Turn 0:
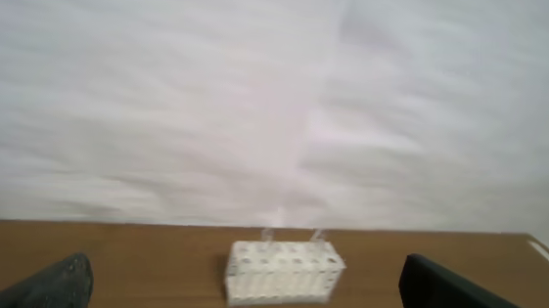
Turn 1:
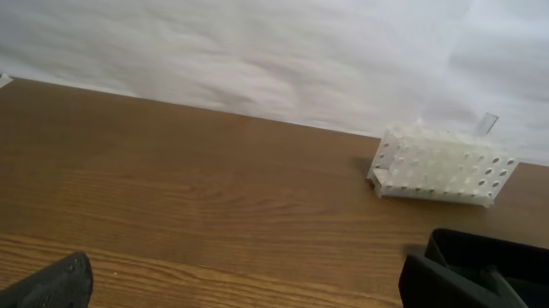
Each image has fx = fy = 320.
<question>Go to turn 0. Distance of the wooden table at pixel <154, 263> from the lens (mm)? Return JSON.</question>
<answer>{"result_mm": 558}</answer>
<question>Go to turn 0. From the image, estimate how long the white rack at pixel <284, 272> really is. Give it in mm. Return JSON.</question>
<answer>{"result_mm": 188}</answer>
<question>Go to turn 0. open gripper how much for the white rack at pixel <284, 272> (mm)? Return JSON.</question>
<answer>{"result_mm": 99}</answer>
